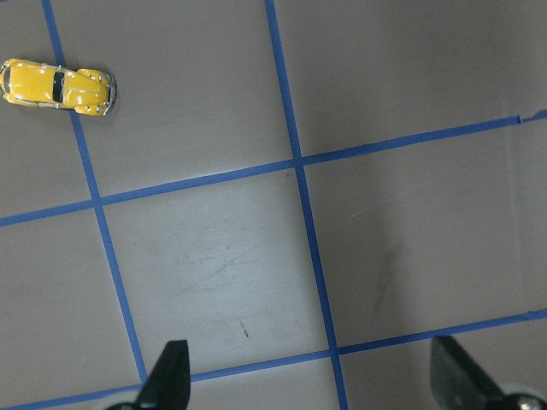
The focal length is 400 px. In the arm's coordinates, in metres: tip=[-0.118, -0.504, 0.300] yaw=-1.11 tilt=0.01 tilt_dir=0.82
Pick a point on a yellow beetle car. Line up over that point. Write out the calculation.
Yellow beetle car: at (29, 83)
Where the gripper would land: (289, 227)
Offset right in the image: about -0.270 m
Offset up in the image: about 0.164 m
Image right, in the arm's axes = (cos(yaw), sin(yaw)) = (cos(-1.11), sin(-1.11)) = (0.445, -0.896)
Image up, in the arm's axes = (-sin(yaw), cos(yaw)) = (0.896, 0.445)
Move = offset right * image right + offset up * image up = -0.270 * (0.445, -0.896) + 0.164 * (0.896, 0.445) = (0.027, 0.315) m
Target = tip + move = (-0.118, -0.504) + (0.027, 0.315) = (-0.091, -0.189) m
Distance to move = sqrt(0.027^2 + 0.315^2) = 0.316 m
Lined up to begin with (within 0.02 m)? 0.316 >= 0.02, so no
